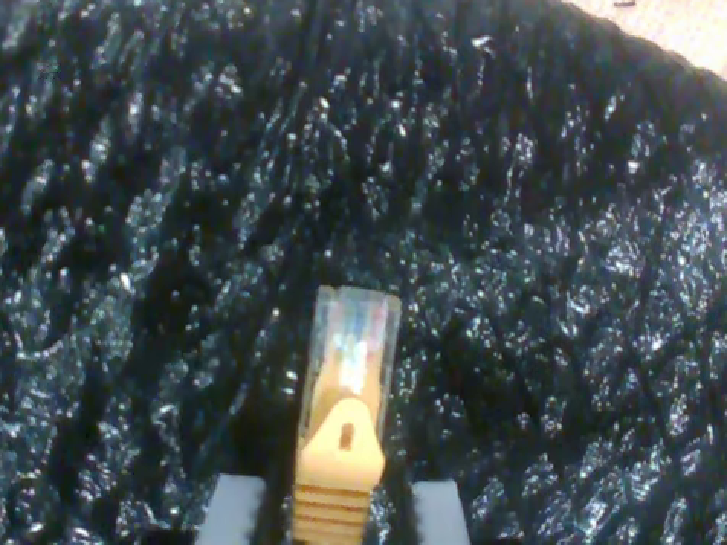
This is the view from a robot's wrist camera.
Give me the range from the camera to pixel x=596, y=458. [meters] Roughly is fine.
0.15

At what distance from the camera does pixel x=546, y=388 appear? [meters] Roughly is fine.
0.15

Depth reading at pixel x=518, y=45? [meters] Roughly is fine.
0.13

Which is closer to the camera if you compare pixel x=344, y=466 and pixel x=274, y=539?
pixel x=344, y=466

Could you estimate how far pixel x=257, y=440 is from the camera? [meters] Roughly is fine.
0.14

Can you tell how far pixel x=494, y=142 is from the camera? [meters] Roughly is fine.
0.13

